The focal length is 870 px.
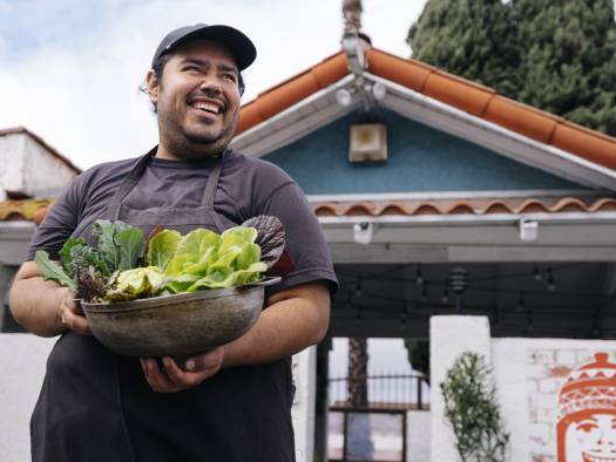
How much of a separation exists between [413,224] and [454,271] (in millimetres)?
2198

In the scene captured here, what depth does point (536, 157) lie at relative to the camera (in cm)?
858

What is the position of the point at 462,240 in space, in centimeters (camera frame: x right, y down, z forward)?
(143, 9, 813)

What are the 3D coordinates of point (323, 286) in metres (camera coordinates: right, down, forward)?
(0.03, 0.12, 1.84)

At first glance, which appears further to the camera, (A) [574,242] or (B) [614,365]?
(A) [574,242]

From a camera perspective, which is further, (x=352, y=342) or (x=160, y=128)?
(x=352, y=342)

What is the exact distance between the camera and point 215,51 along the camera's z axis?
200cm

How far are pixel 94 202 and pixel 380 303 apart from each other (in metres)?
10.9

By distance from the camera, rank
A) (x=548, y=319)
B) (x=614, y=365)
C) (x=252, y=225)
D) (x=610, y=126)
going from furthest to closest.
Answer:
1. (x=610, y=126)
2. (x=548, y=319)
3. (x=614, y=365)
4. (x=252, y=225)

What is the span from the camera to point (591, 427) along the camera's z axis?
632 cm

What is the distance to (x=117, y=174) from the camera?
2.08 meters

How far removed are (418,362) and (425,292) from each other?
33.0 ft

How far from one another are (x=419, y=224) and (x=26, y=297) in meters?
6.19

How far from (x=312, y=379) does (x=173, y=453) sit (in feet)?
17.1

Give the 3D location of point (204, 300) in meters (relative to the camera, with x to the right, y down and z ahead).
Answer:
(-0.17, 0.12, 1.45)

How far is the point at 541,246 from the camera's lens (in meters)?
8.16

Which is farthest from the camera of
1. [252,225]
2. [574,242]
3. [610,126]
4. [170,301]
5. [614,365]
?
[610,126]

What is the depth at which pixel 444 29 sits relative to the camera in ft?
77.7

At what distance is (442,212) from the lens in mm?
7444

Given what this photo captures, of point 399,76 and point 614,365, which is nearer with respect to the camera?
point 614,365

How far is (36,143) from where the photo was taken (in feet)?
34.0

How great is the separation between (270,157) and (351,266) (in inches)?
81.7

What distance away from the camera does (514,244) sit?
8107 millimetres
